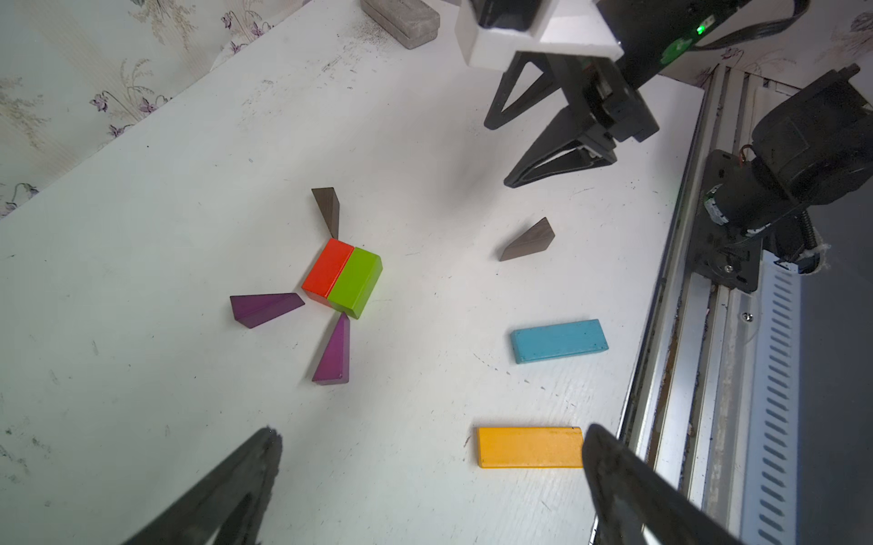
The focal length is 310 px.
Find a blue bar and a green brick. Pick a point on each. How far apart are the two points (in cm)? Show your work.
Blue bar: at (565, 339), depth ≈ 30.2 cm
Green brick: at (353, 288), depth ≈ 30.4 cm
Offset across the image ≈ 21.5 cm
Depth offset = 30.4 - 30.2 = 0.2 cm
Total distance = √(offset across the image² + depth offset²) = √(21.5² + 0.2²) = 21.5 cm
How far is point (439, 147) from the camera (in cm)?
42.8
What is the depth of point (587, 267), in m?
0.35
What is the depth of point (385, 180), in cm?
40.0
